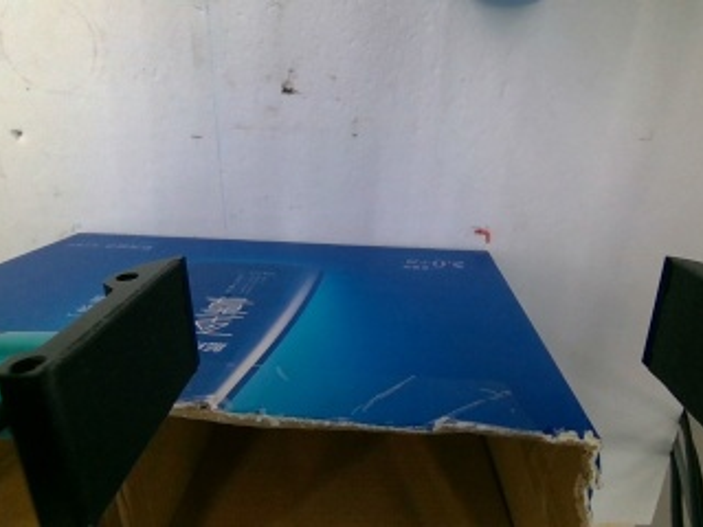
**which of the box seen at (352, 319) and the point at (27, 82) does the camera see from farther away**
The point at (27, 82).

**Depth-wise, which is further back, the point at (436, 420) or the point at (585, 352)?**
The point at (585, 352).

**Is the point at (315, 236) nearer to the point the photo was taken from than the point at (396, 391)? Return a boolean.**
False

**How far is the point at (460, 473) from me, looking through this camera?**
24.3 centimetres.

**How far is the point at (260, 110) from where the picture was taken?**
26.1 centimetres.

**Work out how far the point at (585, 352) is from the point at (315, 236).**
18.4 centimetres.

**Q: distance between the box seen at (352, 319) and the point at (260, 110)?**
13.8 centimetres.

